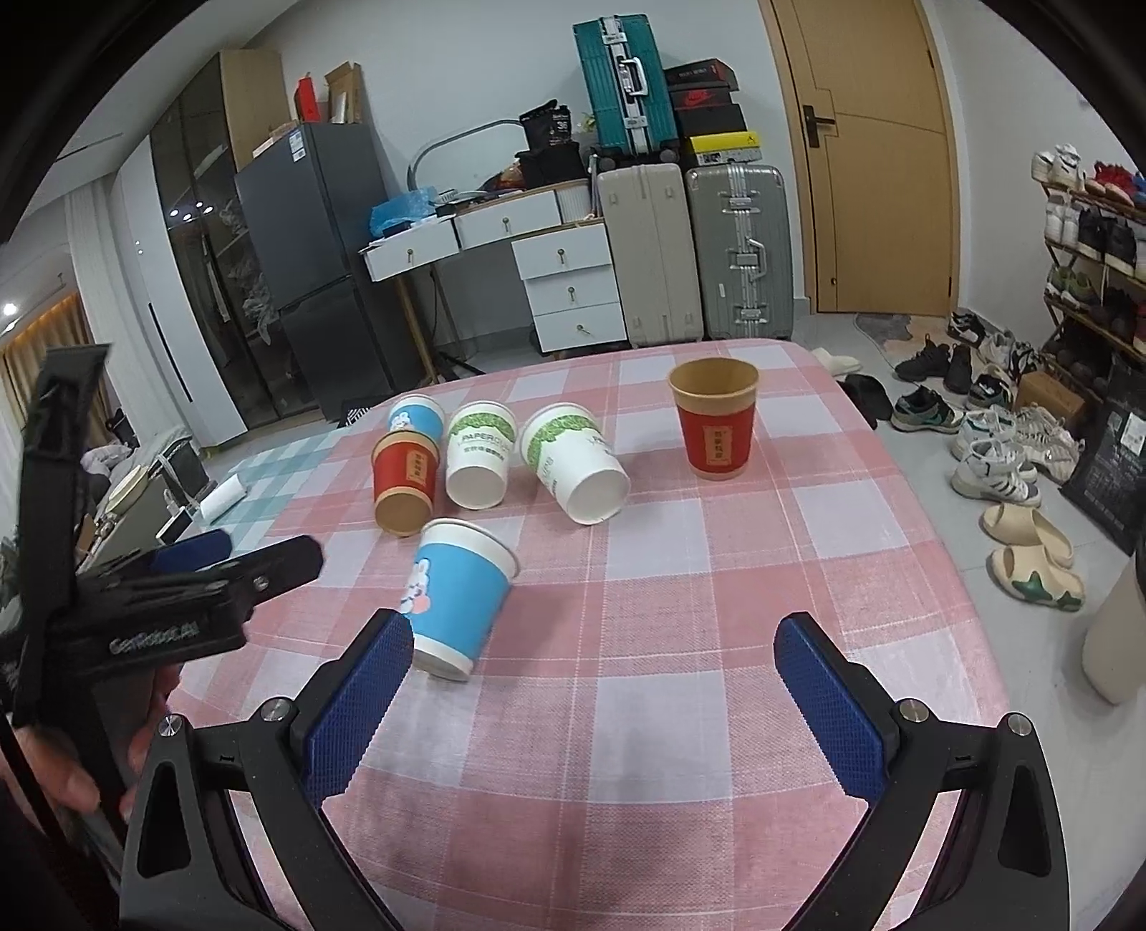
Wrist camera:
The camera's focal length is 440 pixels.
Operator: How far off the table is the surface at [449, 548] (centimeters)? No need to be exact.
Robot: 7 centimeters
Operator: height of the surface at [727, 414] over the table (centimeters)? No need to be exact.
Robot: 7 centimeters
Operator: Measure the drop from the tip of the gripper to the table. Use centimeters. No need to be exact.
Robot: 13 centimeters
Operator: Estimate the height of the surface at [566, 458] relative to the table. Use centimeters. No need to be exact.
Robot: 6 centimeters
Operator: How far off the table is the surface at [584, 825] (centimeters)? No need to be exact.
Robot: 0 centimeters
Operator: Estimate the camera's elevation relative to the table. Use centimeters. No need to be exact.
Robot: 23 centimeters
